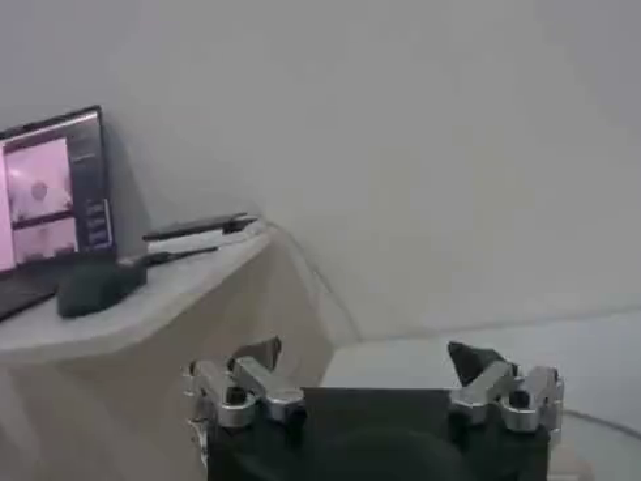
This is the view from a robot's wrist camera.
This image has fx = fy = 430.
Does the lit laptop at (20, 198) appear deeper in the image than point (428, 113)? yes
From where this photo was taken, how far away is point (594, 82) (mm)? The image puts point (594, 82) at a depth of 512 mm.
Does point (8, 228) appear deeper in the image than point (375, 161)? yes
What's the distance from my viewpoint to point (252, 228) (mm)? The image puts point (252, 228) at a depth of 641 mm.
